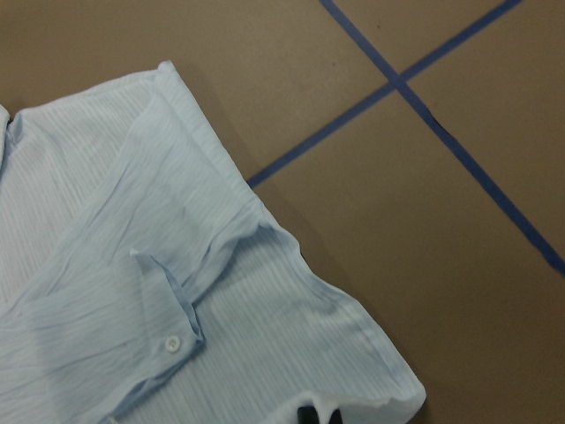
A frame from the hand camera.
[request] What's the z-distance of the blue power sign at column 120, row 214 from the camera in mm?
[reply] No blue power sign in view
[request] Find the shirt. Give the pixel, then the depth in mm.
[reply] column 132, row 309, 354mm
